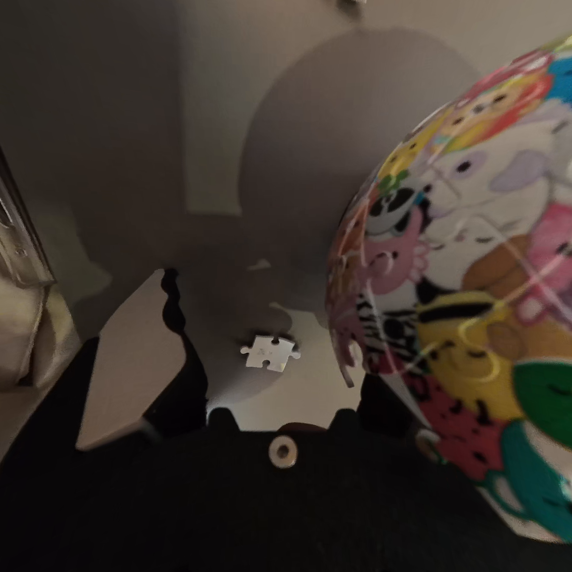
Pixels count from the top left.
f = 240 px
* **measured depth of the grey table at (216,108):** 10.4 centimetres
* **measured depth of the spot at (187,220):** 12.3 centimetres
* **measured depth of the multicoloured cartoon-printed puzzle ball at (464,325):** 3.7 centimetres
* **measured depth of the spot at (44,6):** 8.7 centimetres
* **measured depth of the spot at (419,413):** 4.7 centimetres
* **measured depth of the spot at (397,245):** 4.7 centimetres
